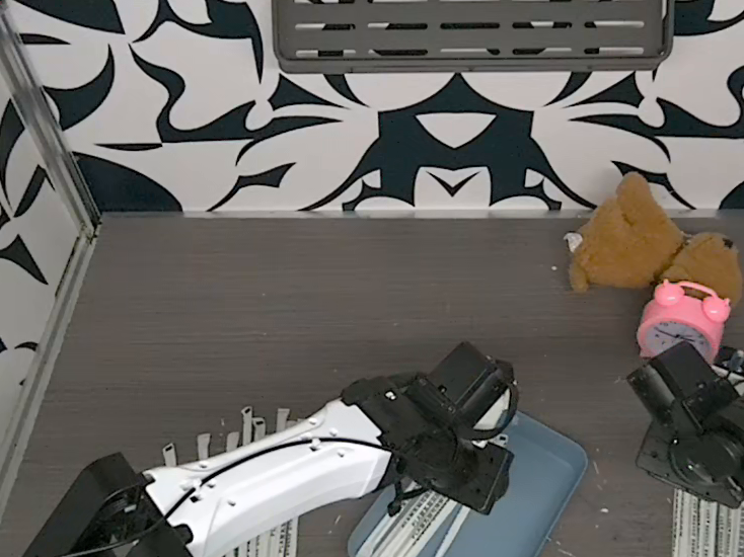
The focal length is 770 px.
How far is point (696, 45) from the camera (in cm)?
105.1
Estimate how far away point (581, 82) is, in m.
1.098
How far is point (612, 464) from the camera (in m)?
0.967
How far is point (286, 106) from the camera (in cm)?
112.3
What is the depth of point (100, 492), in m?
0.459
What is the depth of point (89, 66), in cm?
105.6
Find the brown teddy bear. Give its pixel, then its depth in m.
(631, 242), 1.076 m
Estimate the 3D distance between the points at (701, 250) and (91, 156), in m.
0.910
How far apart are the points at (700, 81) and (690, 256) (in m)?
0.254
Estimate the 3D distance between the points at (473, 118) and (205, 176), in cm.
43.5
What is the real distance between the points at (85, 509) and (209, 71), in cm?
75.6
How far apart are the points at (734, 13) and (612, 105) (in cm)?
19.9
